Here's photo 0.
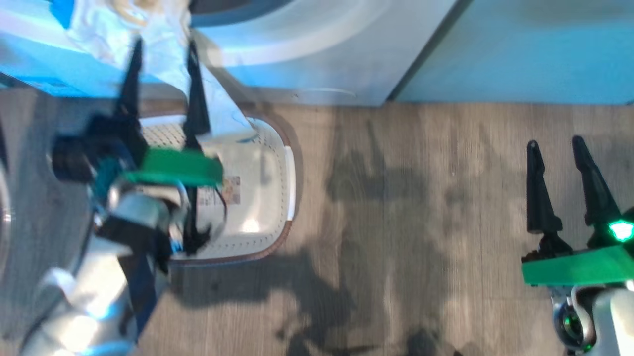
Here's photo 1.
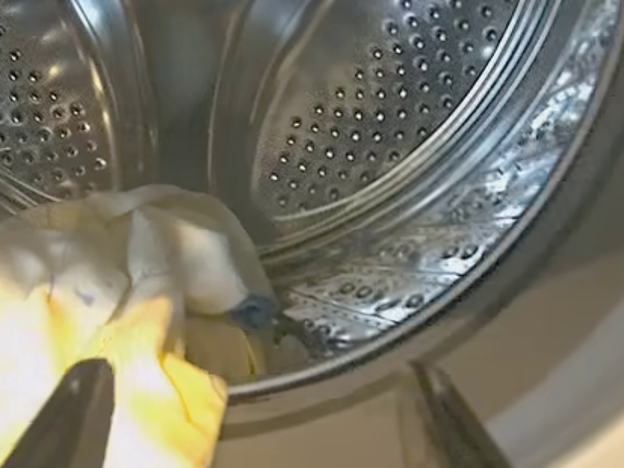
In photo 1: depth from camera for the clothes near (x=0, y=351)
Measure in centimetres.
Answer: 25.8cm.
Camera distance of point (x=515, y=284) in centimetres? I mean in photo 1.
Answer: 25.1cm.
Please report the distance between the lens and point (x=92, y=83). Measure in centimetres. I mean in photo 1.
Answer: 53.2cm.
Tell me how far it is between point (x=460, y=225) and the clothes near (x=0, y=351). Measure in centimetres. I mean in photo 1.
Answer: 33.1cm.
